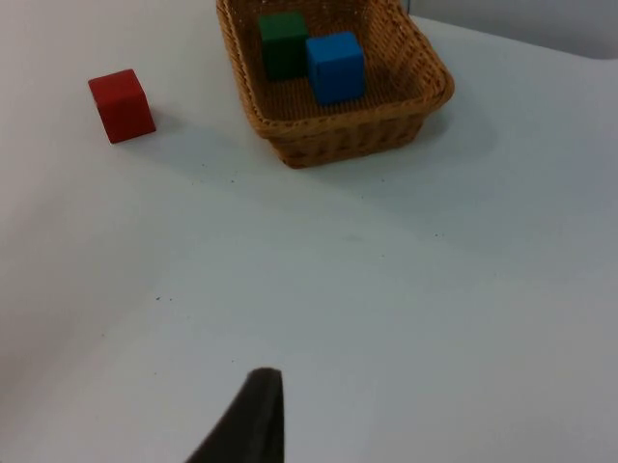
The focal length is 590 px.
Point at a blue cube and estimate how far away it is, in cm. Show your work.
Pixel: (335, 62)
Edge pixels: (330, 35), (341, 100)
Apparent size = √((341 − 330)² + (100 − 35)²) = 66 px
Actual size ≈ 6.7 cm
Distance from the camera = focal length × actual size ÷ apparent size = 590 × 6.7 ÷ 66 = 59.9 cm
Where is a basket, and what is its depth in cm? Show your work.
Pixel: (408, 82)
Edge pixels: (238, 88), (431, 48)
Apparent size = √((431 − 238)² + (88 − 48)²) = 197 px
Actual size ≈ 19.5 cm
Distance from the camera = focal length × actual size ÷ apparent size = 590 × 19.5 ÷ 197 = 58.4 cm
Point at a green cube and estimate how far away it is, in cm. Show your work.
Pixel: (284, 33)
Edge pixels: (261, 48), (304, 43)
Apparent size = √((304 − 261)² + (48 − 43)²) = 43 px
Actual size ≈ 4.6 cm
Distance from the camera = focal length × actual size ÷ apparent size = 590 × 4.6 ÷ 43 = 63.1 cm
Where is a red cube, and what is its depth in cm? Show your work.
Pixel: (119, 94)
Edge pixels: (111, 75), (132, 137)
Apparent size = √((132 − 111)² + (137 − 75)²) = 65 px
Actual size ≈ 6.5 cm
Distance from the camera = focal length × actual size ÷ apparent size = 590 × 6.5 ÷ 65 = 59.0 cm
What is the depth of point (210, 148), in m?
0.608
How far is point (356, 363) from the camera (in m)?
0.437
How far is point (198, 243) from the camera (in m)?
0.523
